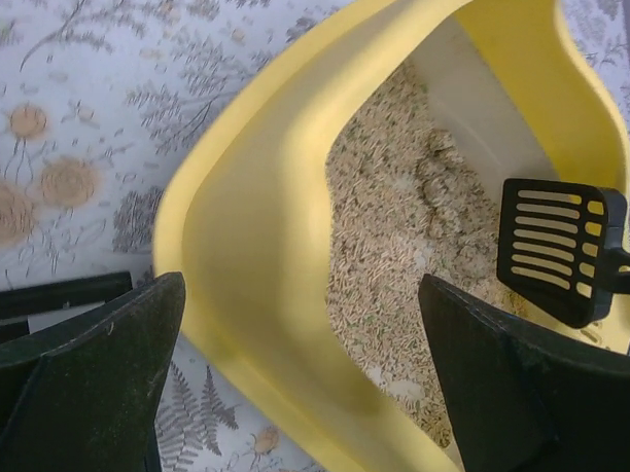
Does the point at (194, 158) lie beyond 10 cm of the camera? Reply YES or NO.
YES.
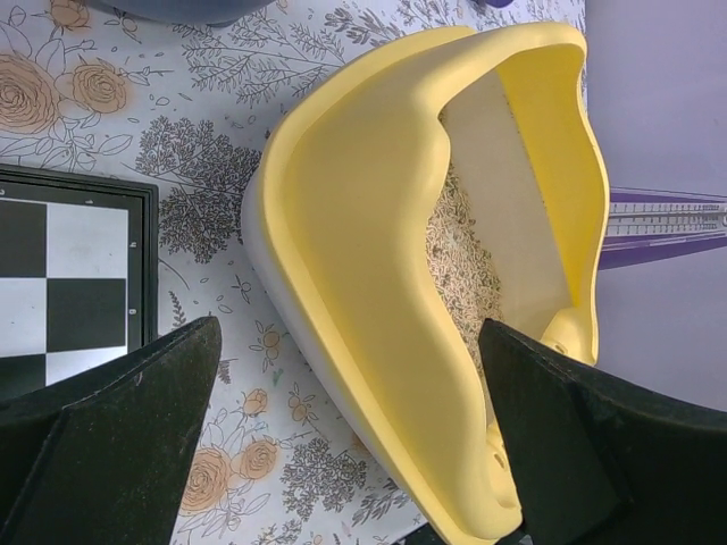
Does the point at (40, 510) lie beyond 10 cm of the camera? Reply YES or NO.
NO.
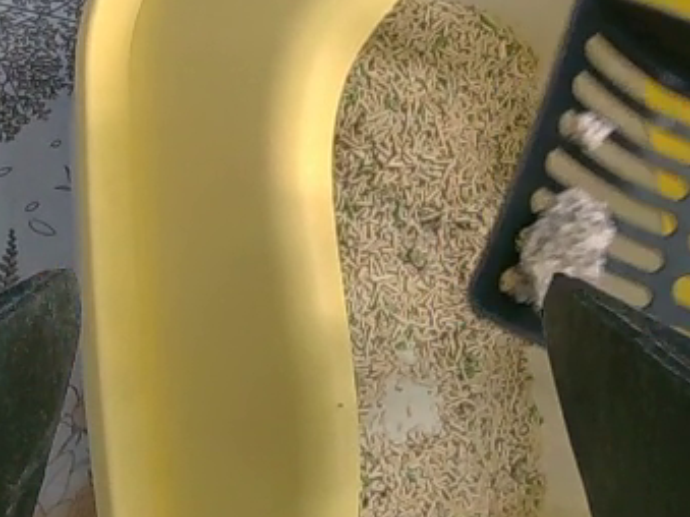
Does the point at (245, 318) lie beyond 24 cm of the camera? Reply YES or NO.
NO.
